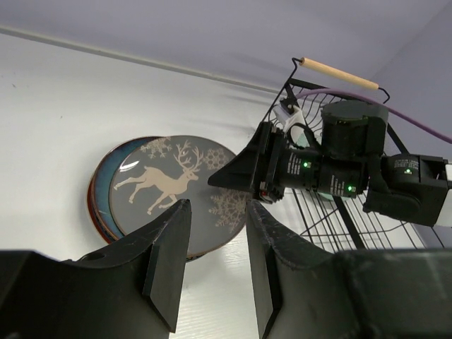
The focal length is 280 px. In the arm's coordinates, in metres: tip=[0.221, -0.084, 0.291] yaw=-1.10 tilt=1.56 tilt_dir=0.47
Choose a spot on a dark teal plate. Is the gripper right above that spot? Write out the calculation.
Dark teal plate: pixel (106, 185)
Going straight down, the gripper lands at: (131, 310)
Error right in the picture: about -0.070 m
Error up in the picture: about 0.145 m
Picture right, in the arm's axes = (cos(yaw), sin(yaw)) = (cos(-1.10), sin(-1.10)) = (0.454, -0.891)
Picture up, in the arm's axes = (-sin(yaw), cos(yaw)) = (0.891, 0.454)
Move = error right * picture right + error up * picture up = -0.070 * (0.454, -0.891) + 0.145 * (0.891, 0.454) = (0.097, 0.128) m
Goal = tip + move = (0.221, -0.084) + (0.097, 0.128) = (0.318, 0.044) m
Distance to move = sqrt(0.097^2 + 0.128^2) = 0.161 m
Lined up (within 0.02 m)? 0.161 >= 0.02, so no
